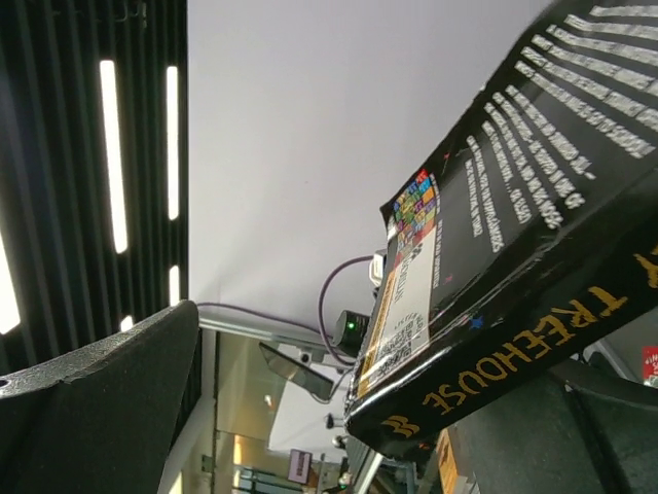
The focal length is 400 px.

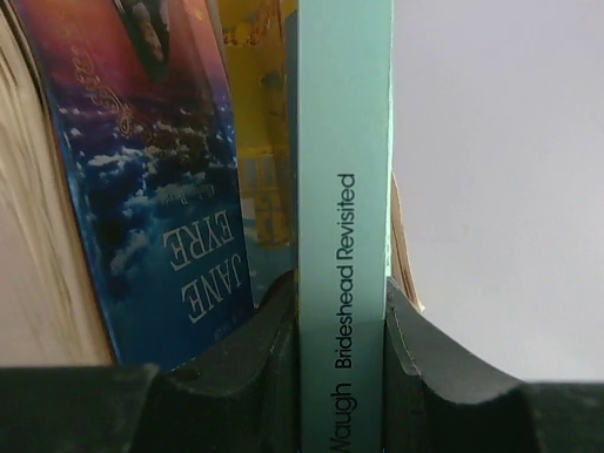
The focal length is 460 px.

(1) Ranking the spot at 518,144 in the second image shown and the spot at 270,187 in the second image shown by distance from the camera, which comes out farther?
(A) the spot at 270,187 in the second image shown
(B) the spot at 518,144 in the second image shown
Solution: B
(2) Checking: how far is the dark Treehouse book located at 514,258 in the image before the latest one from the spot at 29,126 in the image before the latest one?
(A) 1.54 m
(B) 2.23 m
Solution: B
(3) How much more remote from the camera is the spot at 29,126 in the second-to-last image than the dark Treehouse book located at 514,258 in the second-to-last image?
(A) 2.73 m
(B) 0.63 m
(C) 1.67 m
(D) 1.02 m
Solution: C
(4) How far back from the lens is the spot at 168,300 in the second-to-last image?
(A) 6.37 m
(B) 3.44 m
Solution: B
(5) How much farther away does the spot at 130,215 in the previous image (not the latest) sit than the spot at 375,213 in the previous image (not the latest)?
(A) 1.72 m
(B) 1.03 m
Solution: A
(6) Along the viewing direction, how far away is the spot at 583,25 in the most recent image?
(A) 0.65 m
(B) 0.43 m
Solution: A
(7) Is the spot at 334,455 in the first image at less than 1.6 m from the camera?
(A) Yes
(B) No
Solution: B
